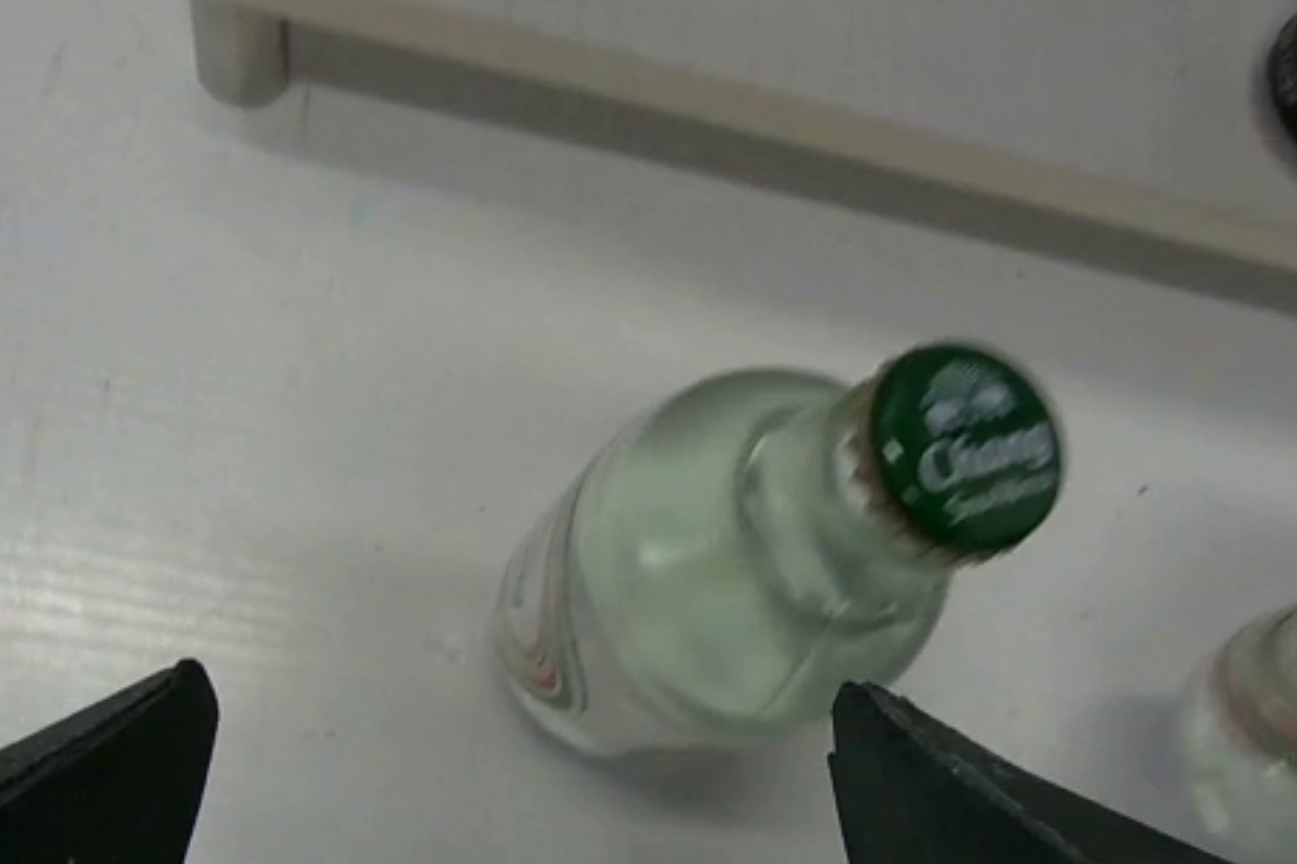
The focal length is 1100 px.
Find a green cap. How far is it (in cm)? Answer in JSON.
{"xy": [960, 440], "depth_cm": 12.9}
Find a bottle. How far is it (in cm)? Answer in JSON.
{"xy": [747, 557], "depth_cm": 15.9}
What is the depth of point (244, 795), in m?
0.259
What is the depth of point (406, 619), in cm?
27.7
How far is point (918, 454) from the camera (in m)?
0.128
